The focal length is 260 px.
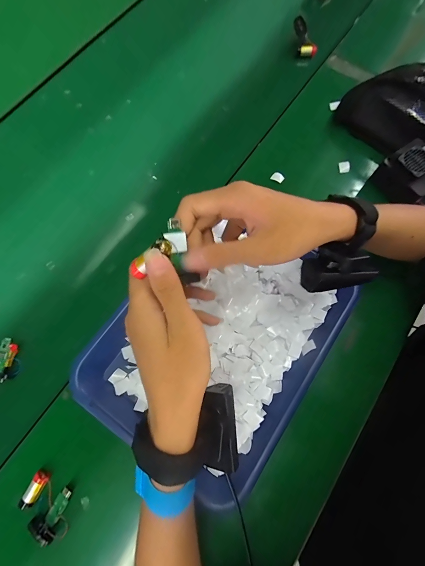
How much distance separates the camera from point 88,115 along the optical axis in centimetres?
49.4

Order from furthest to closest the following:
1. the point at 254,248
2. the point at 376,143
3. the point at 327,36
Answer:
the point at 327,36, the point at 376,143, the point at 254,248

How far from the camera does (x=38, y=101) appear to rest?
46.8 cm

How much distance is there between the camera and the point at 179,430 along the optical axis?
19.2 cm

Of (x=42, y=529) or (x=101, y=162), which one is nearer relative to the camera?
(x=42, y=529)

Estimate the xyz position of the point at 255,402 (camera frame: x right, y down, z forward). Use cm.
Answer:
(5.4, 15.0, 33.2)

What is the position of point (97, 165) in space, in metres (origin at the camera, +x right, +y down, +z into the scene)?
(-0.228, -0.235, 0.529)

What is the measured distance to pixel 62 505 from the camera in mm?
309

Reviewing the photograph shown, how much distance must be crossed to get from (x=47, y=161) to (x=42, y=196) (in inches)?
2.63

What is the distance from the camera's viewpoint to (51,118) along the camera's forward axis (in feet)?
1.58

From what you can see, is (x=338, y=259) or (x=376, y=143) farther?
(x=376, y=143)

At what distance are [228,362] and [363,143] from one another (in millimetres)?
439

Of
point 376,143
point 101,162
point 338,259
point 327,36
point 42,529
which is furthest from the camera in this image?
point 327,36

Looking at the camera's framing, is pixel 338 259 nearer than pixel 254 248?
No

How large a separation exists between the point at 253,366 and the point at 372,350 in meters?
0.16

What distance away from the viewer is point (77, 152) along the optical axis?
51.4 centimetres

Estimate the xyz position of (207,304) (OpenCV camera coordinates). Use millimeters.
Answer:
(-6, 30, 365)

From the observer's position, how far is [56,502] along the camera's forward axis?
312 millimetres

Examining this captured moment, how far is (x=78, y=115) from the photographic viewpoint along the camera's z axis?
19.25 inches

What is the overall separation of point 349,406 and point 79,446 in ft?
1.22

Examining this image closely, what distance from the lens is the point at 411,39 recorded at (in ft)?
2.03

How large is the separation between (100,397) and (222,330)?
0.17m

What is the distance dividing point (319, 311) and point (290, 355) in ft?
0.24
